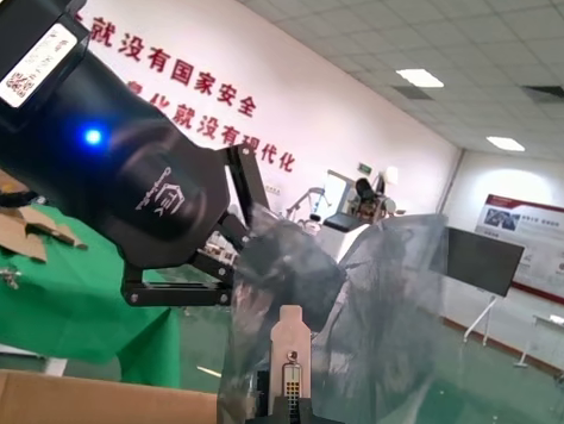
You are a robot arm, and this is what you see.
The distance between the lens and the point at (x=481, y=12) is 4.8 metres.
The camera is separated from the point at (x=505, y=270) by 6.7 metres.
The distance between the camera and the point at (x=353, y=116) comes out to 7.5 metres.
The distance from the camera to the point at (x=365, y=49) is 6.4 metres.
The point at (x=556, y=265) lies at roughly 6.7 metres from the camera.
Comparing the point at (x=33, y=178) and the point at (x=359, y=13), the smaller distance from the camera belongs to the point at (x=33, y=178).
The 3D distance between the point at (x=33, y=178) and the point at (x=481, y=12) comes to 5.4 metres.
